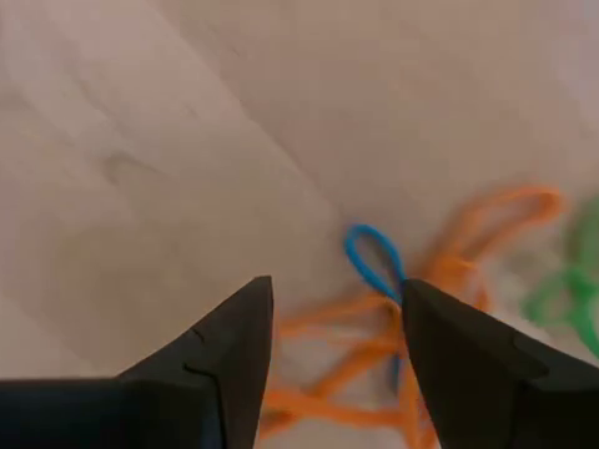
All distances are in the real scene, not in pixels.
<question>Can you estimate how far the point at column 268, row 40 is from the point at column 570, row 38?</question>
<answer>~11.4 cm.</answer>
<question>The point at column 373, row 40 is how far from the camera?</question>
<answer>~13.7 cm.</answer>
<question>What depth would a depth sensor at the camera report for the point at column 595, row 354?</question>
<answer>~16.4 cm.</answer>
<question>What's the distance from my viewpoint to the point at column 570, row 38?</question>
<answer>~15.0 cm.</answer>
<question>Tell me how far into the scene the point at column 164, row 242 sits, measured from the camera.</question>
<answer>~13.2 cm.</answer>
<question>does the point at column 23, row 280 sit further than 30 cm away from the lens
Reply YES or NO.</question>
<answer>NO.</answer>
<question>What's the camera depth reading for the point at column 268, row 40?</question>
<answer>~13.1 cm.</answer>
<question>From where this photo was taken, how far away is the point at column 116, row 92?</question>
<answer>~12.4 cm.</answer>
